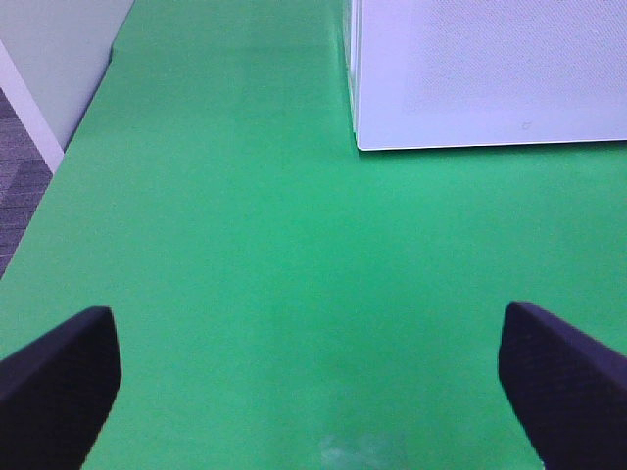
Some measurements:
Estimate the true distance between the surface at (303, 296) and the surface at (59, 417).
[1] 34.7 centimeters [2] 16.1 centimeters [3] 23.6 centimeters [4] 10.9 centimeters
1
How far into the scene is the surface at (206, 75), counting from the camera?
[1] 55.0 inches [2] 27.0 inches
2
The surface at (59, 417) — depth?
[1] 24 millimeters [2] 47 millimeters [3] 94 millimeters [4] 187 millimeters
3
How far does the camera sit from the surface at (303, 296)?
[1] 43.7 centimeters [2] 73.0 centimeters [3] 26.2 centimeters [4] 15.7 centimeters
1
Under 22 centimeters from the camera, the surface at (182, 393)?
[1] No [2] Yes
1
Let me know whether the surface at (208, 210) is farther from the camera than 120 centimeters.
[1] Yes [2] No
2
